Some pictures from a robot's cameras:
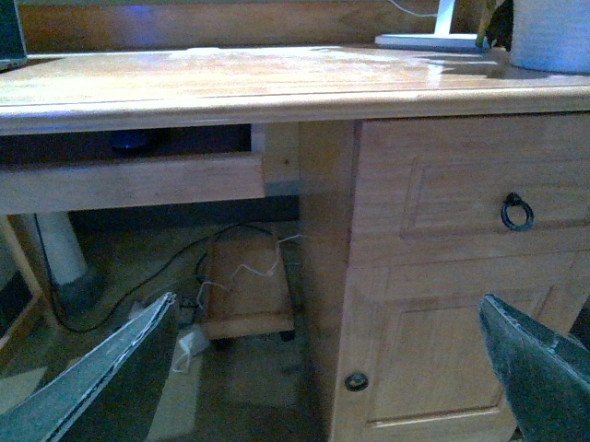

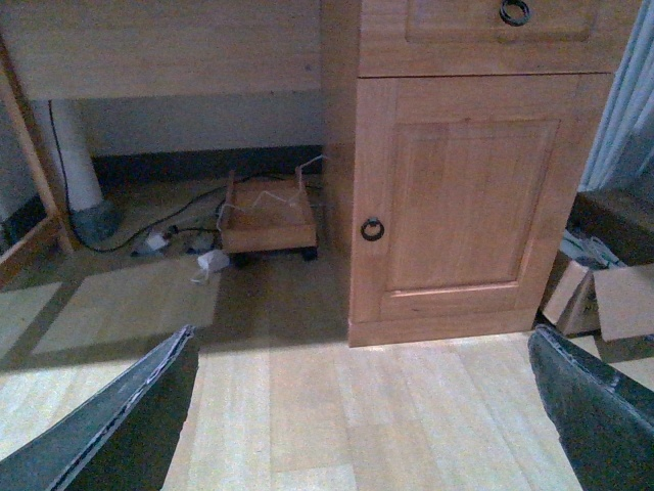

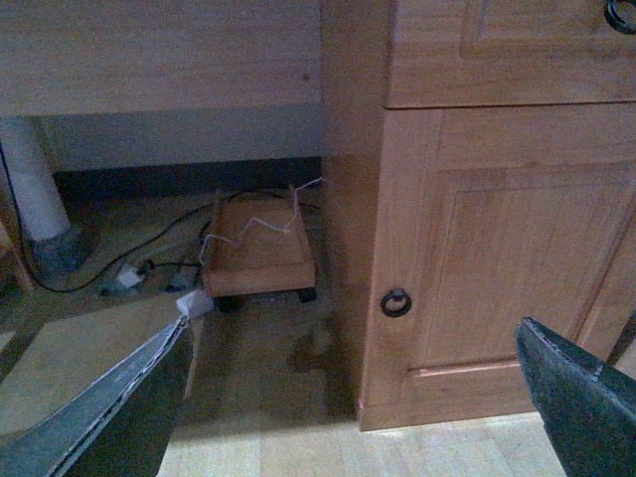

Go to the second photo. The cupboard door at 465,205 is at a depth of 72 cm.
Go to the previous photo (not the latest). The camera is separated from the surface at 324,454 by 66 cm.
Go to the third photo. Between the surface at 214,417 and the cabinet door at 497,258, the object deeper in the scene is the surface at 214,417.
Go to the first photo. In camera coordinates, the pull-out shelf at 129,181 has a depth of 37 cm.
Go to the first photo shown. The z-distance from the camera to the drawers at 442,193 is 43 cm.
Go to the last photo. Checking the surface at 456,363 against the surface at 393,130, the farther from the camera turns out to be the surface at 456,363.
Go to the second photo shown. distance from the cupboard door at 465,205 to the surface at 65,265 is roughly 109 cm
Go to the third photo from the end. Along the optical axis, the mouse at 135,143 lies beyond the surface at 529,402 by 29 cm.
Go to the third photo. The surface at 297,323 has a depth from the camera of 96 cm.
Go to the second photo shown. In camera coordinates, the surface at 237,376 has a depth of 80 cm.
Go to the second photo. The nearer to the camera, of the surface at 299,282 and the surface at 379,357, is the surface at 379,357.
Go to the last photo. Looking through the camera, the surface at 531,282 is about 51 cm away.
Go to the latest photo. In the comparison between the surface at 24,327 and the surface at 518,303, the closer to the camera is the surface at 518,303.
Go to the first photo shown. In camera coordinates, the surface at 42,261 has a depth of 118 cm.
